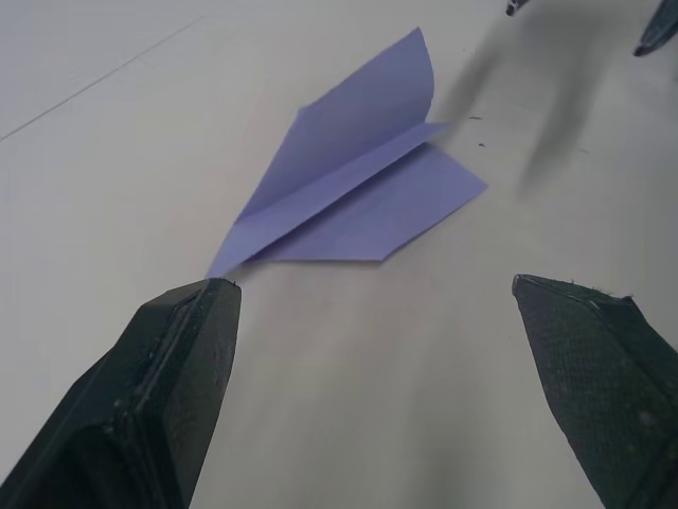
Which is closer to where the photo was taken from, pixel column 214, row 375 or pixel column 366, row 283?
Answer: Pixel column 214, row 375
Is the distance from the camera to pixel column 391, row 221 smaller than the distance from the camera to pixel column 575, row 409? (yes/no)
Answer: No
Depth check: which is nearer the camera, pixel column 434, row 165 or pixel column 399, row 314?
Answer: Pixel column 399, row 314
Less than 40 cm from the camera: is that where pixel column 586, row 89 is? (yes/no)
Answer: Yes
